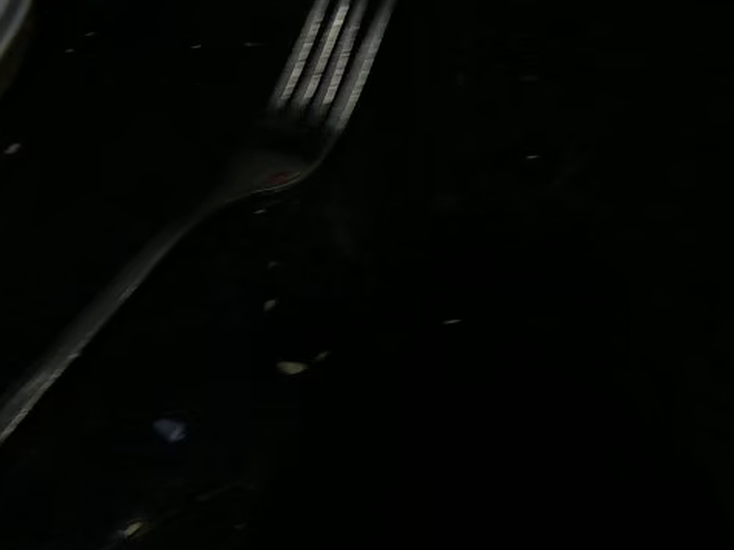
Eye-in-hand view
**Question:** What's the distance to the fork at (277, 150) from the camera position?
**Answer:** Its depth is about 14.4 cm.

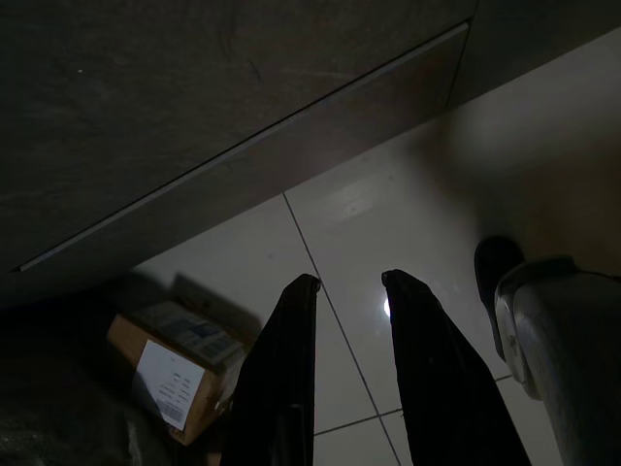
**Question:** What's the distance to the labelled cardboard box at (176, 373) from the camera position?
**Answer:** Its depth is about 57.8 cm.

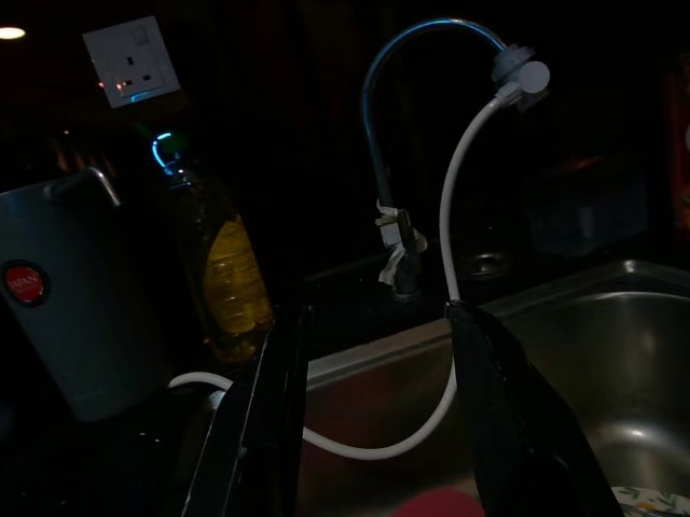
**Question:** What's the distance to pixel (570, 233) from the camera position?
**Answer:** Its depth is about 54.7 cm.

